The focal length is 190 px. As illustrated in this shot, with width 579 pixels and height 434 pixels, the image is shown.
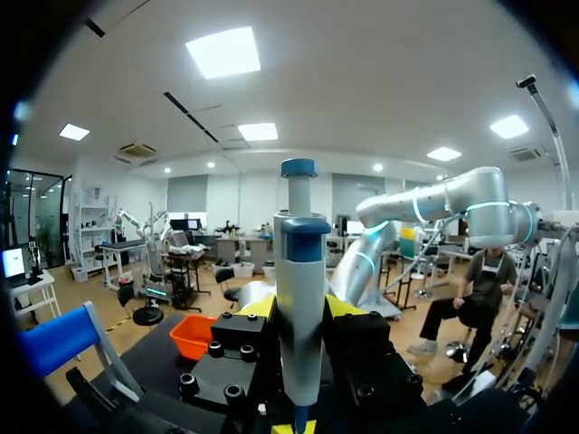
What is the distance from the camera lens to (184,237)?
8.031 feet

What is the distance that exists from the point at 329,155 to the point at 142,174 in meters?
5.20

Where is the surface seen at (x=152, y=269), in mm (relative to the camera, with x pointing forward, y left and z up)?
(2197, 2177, -650)

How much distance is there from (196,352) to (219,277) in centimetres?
165.5

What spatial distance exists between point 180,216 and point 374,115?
5.47 m

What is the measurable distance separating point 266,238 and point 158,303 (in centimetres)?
249.5

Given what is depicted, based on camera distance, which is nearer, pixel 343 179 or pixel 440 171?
pixel 440 171

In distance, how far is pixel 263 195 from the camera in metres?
5.11

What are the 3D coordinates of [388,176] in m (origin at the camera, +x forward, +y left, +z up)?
(5.249, -2.717, 1.500)

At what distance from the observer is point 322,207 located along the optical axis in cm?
537.1

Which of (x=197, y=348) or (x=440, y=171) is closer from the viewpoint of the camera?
(x=197, y=348)

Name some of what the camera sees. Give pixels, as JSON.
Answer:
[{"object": "pipette", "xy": [300, 261]}]

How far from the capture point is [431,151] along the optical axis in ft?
9.84

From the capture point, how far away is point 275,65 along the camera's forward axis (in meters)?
1.35

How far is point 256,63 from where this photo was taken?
4.079 ft

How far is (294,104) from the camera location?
2.10 metres

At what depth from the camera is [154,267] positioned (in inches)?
86.97
